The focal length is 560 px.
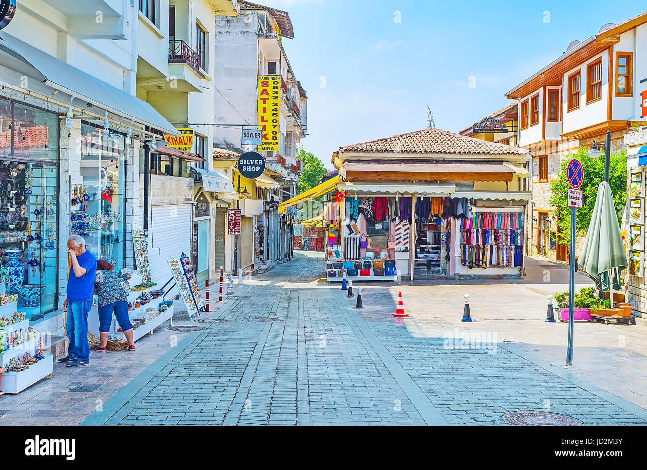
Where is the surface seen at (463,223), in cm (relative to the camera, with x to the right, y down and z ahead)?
(594, -50, 2400)

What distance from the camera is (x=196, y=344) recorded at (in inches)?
427

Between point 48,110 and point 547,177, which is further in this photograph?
point 547,177

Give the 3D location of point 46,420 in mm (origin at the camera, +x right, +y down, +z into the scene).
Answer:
(-3049, 2047, 6211)

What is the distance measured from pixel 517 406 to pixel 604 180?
9.05 meters

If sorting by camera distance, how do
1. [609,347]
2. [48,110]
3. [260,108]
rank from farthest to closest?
[260,108] → [609,347] → [48,110]

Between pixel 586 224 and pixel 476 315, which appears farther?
pixel 586 224

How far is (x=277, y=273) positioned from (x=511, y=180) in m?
12.4

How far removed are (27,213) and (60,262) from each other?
4.12 ft

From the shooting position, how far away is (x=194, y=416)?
6.48 m

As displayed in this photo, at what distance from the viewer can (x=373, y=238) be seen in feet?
78.4

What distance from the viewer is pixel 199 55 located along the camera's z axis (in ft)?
64.0

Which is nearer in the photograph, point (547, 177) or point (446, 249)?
point (446, 249)

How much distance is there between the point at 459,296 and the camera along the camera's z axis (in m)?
19.0

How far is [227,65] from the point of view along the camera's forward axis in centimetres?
3144

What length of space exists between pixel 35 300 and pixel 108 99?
364 centimetres

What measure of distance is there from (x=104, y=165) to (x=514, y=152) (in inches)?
723

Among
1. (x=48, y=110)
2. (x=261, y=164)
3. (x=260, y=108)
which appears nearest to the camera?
(x=48, y=110)

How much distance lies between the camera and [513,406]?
7.10m

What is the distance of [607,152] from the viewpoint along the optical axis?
14.0 metres

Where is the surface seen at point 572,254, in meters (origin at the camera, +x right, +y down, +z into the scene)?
(3.92, 0.31, 8.91)

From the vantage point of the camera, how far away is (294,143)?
44.5m

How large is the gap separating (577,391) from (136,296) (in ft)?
27.6
